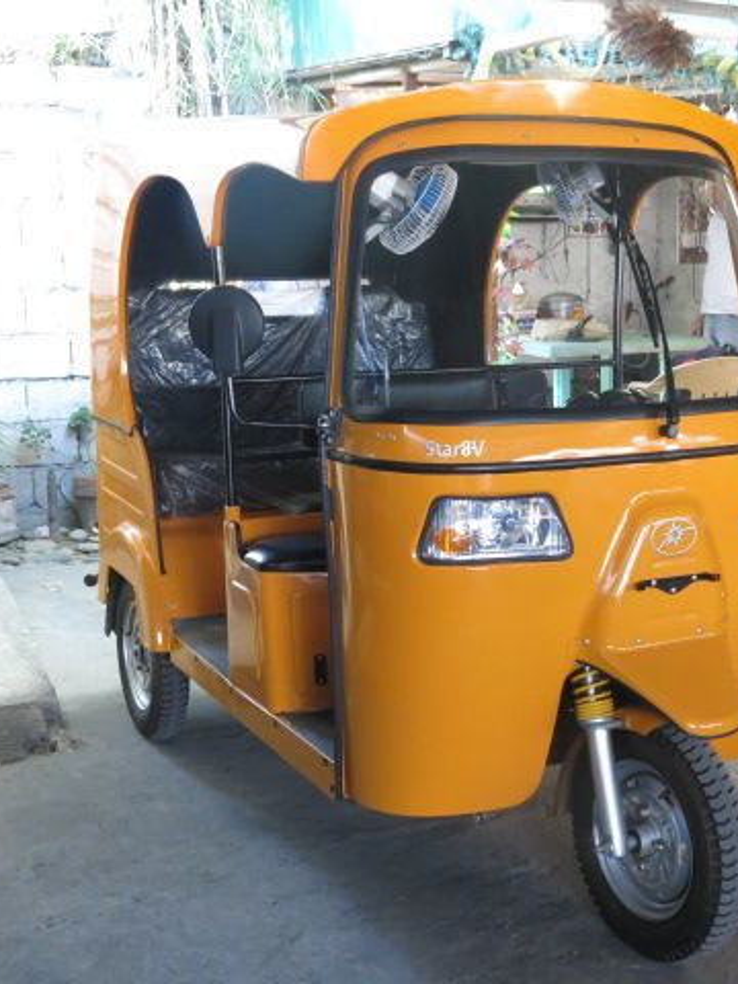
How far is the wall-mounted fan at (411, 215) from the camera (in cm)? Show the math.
Edge pixels: (369, 197), (455, 197)
Real size ≈ 24.3 cm
Size in pixels = 455 - 369 = 86 px
Focal length ≈ 1340 px
Depth = focal length × real size / size in pixels = 1340 × 24.3 / 86 = 378.6 cm
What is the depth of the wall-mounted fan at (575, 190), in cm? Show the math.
Edge pixels: (539, 181), (605, 181)
Real size ≈ 19.0 cm
Size in pixels = 605 - 539 = 66 px
Depth = focal length × real size / size in pixels = 1340 × 19.0 / 66 = 385.8 cm
